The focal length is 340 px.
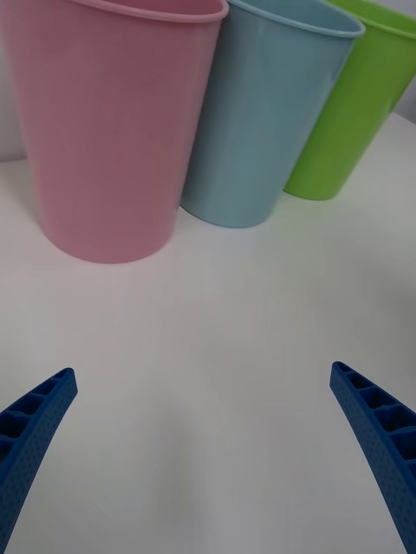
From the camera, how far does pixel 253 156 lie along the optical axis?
0.358m

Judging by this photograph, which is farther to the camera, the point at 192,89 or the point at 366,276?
the point at 366,276

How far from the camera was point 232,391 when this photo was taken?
291mm

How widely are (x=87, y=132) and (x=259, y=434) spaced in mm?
266

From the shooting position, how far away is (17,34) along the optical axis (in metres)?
0.209

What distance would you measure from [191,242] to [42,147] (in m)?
0.185

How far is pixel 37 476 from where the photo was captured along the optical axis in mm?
224

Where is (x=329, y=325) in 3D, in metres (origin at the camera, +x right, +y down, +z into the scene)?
(0.131, 0.049, 0.363)

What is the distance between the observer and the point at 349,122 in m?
0.425

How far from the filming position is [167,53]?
21.5cm

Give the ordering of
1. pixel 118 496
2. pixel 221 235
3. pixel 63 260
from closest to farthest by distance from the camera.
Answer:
pixel 118 496
pixel 63 260
pixel 221 235

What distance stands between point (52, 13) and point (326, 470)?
1.176 feet

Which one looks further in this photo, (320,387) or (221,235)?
(221,235)

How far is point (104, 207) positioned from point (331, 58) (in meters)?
0.237

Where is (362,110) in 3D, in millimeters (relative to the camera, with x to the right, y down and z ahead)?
(191, -206, 413)

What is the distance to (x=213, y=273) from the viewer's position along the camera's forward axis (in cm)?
37.8

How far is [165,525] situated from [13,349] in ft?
0.579

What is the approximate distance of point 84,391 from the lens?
26.7cm

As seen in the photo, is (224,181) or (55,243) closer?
(55,243)

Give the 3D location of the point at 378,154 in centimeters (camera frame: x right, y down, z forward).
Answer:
(34.6, -25.1, 68.3)

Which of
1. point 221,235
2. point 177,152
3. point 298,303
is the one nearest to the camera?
point 177,152

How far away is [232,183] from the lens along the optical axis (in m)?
0.384

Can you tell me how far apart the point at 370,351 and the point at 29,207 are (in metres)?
0.403
